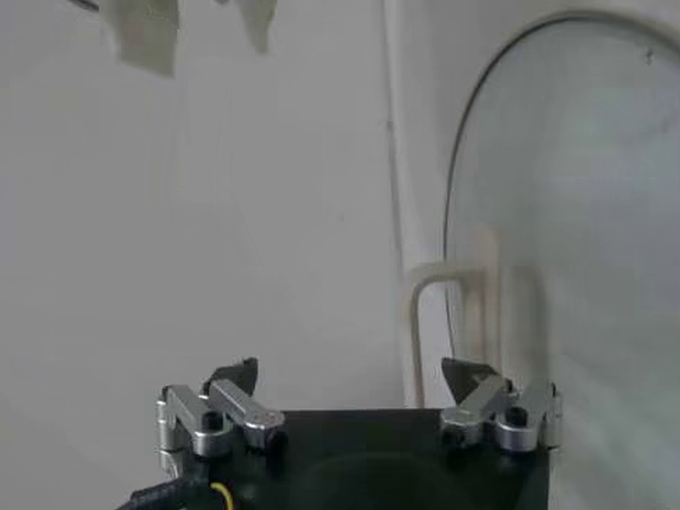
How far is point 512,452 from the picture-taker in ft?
0.50

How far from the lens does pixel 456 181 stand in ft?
1.19

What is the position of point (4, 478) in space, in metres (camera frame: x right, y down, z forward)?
(-0.460, 0.306, 0.603)

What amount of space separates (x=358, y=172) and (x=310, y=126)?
82 millimetres

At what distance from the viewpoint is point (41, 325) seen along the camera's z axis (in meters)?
0.57

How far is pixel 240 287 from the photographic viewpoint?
59.0 cm

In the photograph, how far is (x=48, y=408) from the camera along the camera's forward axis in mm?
590

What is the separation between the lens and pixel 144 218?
0.56 meters

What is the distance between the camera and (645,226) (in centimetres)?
17.1

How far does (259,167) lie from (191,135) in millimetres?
89

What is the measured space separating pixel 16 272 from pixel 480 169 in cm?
55.9

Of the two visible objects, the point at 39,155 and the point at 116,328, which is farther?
the point at 116,328

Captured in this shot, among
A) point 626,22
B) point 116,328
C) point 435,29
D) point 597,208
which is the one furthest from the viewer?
point 116,328

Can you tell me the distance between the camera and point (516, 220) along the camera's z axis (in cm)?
26.8

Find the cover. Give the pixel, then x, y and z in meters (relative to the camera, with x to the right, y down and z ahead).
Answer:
(615,236), at (0.110, -0.008, 0.187)

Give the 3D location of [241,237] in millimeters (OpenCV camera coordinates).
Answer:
(-125, -22, 578)

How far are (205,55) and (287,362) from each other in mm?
398

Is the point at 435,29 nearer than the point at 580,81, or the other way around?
the point at 580,81
